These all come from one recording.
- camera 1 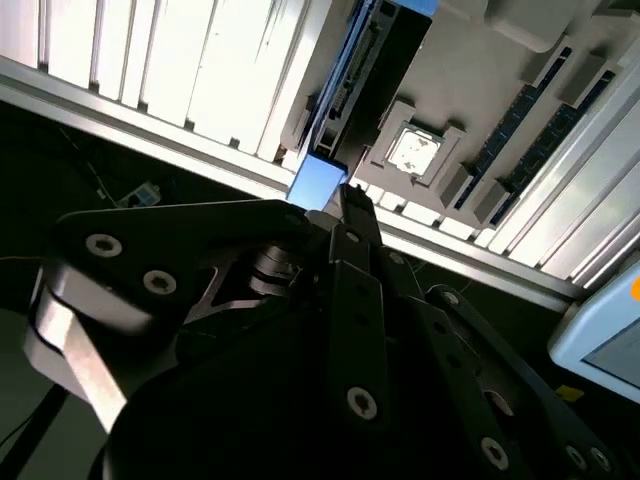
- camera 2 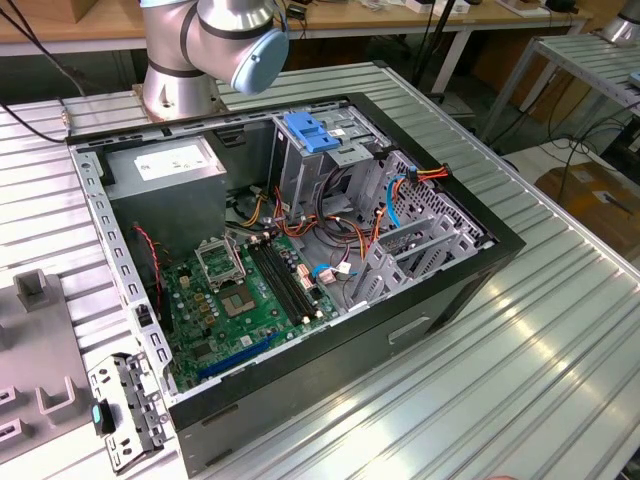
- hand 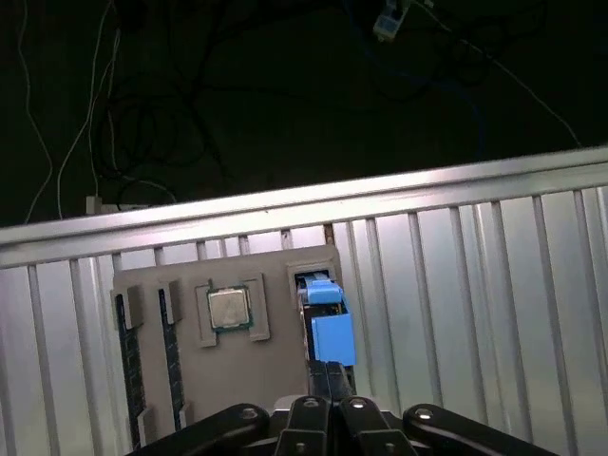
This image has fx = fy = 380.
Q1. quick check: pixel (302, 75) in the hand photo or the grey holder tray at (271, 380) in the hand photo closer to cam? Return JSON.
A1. {"result": "grey holder tray at (271, 380) in the hand photo"}

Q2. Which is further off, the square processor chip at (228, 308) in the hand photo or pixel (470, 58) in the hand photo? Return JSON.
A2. {"result": "pixel (470, 58) in the hand photo"}

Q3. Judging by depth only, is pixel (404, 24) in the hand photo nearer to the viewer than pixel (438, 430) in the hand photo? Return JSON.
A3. {"result": false}

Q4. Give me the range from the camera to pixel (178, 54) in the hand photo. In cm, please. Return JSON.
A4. {"result_cm": 119.4}

